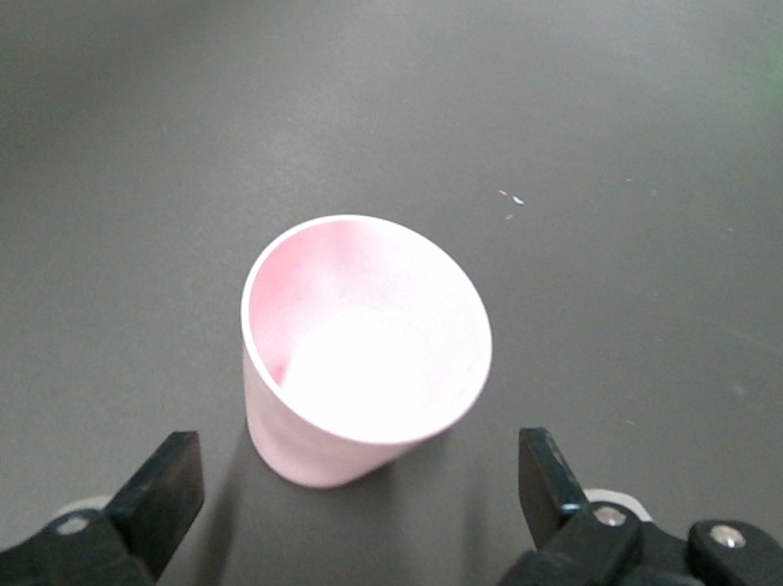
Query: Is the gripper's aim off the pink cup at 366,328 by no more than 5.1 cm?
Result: yes
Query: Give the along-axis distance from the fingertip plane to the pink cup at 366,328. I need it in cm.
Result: 5.4 cm
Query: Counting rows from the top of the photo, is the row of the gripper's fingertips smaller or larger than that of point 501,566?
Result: smaller
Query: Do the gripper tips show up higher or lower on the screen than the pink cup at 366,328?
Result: lower
